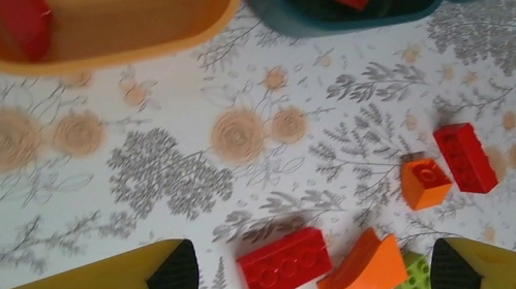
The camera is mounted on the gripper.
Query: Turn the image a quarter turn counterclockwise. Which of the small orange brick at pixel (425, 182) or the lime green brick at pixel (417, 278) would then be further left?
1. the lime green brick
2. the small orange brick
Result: 2. the small orange brick
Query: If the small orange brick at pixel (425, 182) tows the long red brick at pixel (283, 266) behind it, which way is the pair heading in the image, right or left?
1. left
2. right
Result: 2. right
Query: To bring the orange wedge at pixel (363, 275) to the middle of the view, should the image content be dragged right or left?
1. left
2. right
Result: 1. left
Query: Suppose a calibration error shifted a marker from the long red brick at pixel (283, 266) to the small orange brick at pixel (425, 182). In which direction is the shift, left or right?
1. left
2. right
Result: 2. right
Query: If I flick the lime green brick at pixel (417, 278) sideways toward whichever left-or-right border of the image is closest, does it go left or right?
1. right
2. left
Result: 1. right
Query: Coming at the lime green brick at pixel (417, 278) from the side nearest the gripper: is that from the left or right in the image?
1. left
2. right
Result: 1. left
